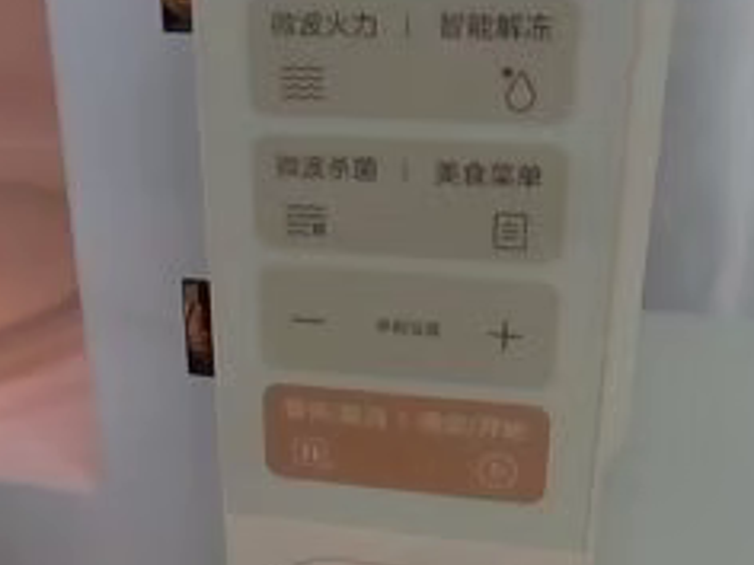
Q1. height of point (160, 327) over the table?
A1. approx. 10.9 cm

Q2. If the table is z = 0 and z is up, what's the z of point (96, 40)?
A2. approx. 16.8 cm

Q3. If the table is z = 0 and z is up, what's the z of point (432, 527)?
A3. approx. 6.8 cm

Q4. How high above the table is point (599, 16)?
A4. approx. 17.4 cm

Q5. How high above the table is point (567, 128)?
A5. approx. 15.5 cm

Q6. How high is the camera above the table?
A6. approx. 22.4 cm

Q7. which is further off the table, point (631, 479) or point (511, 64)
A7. point (511, 64)

